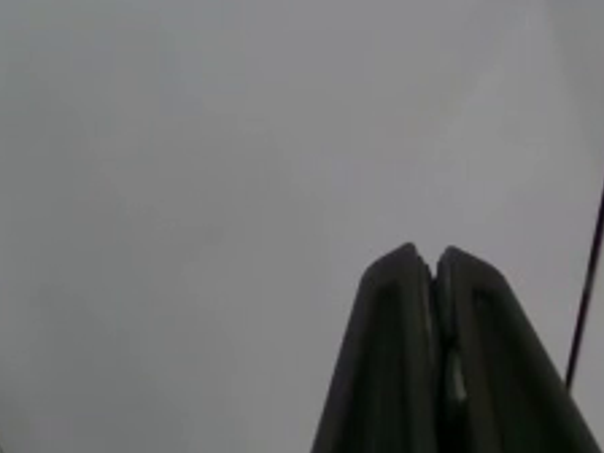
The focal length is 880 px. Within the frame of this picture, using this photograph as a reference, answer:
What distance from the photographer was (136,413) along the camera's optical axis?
573 mm

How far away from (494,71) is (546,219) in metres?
0.080

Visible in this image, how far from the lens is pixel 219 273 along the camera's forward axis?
474 mm

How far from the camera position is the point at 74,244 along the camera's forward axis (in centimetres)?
48.6

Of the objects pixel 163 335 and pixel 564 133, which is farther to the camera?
pixel 163 335

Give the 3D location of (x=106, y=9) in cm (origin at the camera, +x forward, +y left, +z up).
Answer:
(38.9, 8.2, 9.1)

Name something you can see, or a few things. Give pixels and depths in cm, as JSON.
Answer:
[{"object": "cabinet doors", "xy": [322, 33], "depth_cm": 37.2}]

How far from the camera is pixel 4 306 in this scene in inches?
21.03

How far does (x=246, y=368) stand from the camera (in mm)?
520

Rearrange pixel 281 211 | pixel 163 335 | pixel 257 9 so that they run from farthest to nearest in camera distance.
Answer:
pixel 163 335, pixel 281 211, pixel 257 9

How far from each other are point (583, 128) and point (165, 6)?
183 millimetres

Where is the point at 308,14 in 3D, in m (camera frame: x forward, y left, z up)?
(0.367, -0.003, 0.085)

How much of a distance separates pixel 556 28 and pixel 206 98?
156 mm

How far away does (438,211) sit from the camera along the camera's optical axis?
0.414 m

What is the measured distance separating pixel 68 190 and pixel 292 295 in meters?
0.126

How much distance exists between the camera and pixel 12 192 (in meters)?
0.472

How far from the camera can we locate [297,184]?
425 mm

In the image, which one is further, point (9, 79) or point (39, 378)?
point (39, 378)
